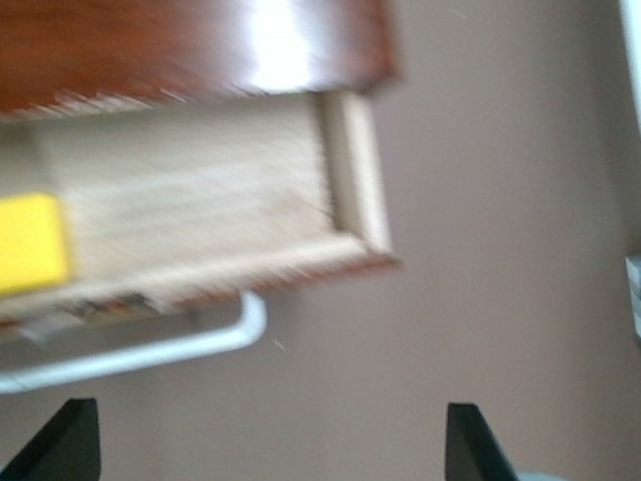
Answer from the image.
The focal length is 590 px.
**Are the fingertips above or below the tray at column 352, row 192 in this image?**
below

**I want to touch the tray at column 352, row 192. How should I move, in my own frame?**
right: 1.4 in, then up: 1.6 in, then forward: 8.7 in

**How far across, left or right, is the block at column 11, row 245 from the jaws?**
left: 6.1 in

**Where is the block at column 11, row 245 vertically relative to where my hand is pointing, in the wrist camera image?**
up: 0.7 in

